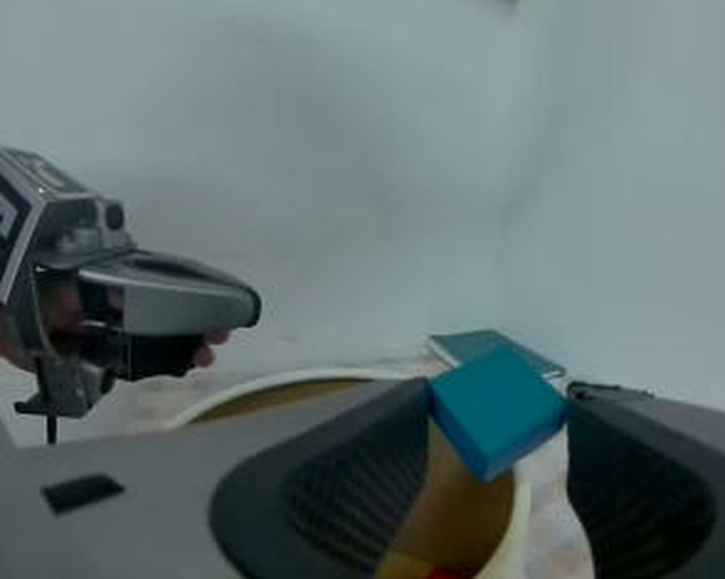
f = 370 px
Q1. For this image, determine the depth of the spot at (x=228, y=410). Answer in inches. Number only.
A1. 9.6

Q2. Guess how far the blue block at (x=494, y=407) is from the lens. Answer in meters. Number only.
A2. 0.109

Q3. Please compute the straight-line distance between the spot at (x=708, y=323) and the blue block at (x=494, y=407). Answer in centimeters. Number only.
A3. 42.9

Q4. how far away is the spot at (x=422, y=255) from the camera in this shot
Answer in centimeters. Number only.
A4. 69.2

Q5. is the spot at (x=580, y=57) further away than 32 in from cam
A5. No

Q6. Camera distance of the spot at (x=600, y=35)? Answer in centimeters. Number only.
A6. 40.6

